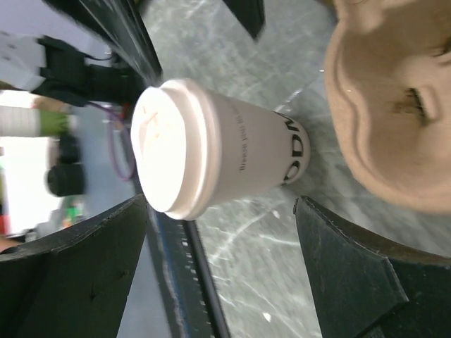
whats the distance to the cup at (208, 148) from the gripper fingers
Roughly 0.029 m

